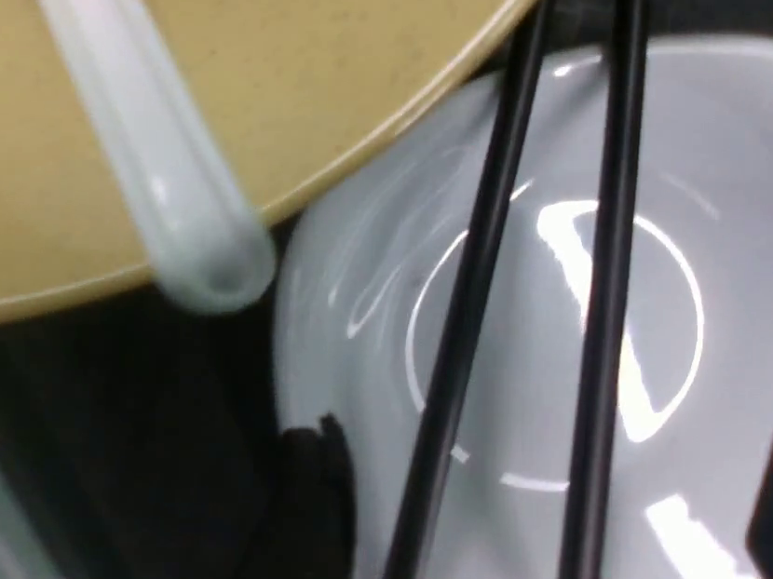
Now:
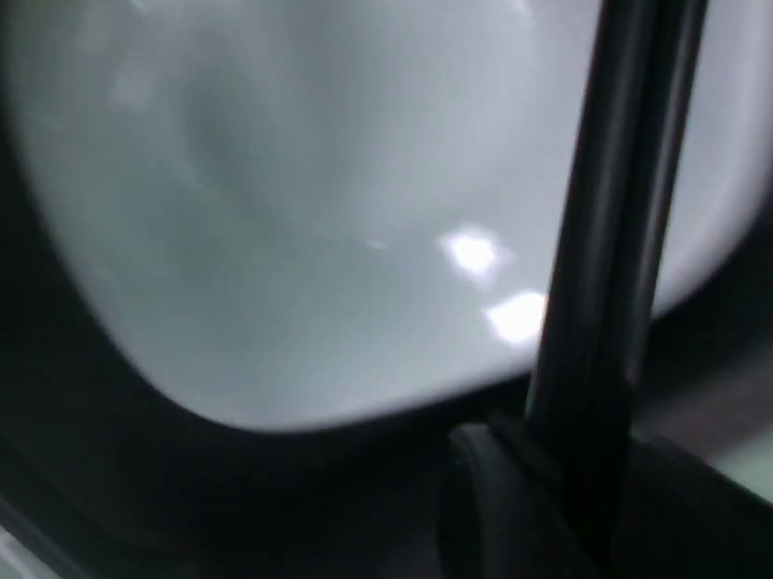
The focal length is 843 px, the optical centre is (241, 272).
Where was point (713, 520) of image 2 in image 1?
on the gripper
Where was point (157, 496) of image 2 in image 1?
out of view
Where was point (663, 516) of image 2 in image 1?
on the gripper
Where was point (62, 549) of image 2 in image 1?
out of view
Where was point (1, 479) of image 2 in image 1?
out of view
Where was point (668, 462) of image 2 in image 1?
on the gripper
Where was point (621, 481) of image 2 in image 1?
on the gripper
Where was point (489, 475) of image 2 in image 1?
on the gripper
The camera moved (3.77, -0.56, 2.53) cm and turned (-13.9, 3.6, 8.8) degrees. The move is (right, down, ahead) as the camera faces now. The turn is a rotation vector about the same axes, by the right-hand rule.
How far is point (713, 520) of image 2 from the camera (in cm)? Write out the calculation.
Match in image 1: it moves with the camera, so can't triangulate
Estimated depth ~ 8.8 cm
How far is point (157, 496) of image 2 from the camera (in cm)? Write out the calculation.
Match in image 1: out of view, so can't triangulate
Estimated depth ~ 23.3 cm
